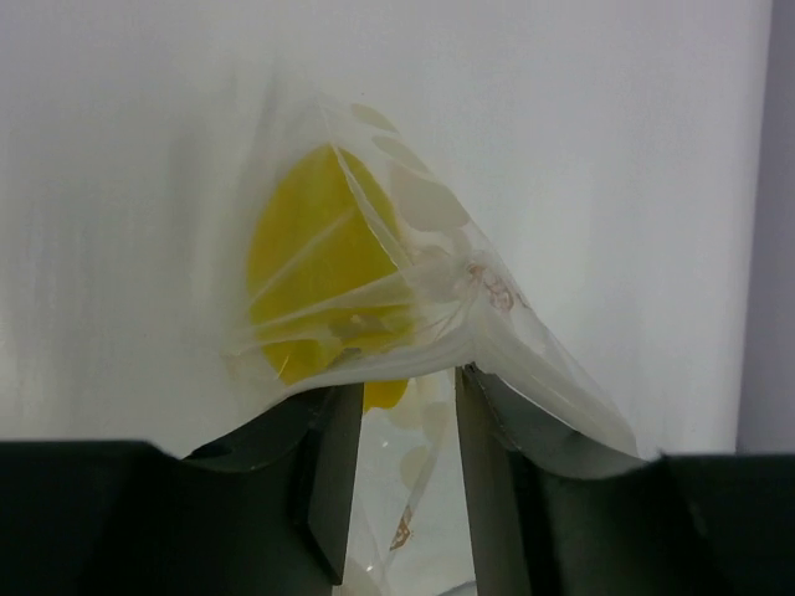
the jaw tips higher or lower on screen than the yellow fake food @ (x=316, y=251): lower
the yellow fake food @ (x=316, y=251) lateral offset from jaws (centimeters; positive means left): 3.4
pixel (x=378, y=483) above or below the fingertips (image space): below
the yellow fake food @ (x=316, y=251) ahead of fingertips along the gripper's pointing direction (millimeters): 49
